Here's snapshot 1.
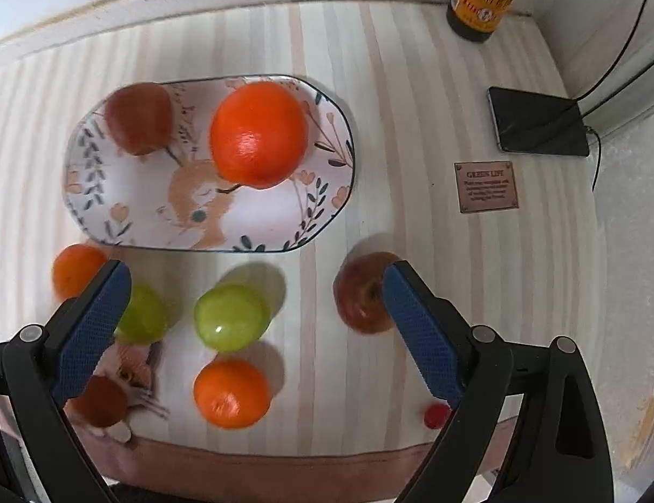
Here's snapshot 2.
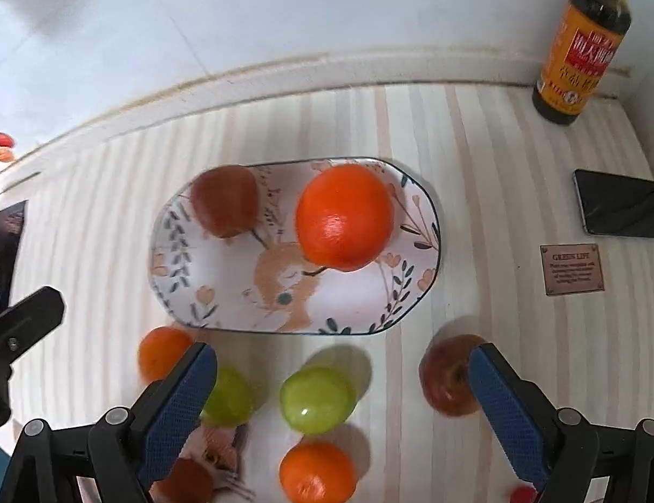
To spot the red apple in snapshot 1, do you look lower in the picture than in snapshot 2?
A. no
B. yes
A
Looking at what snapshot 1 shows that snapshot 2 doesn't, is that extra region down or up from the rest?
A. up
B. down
B
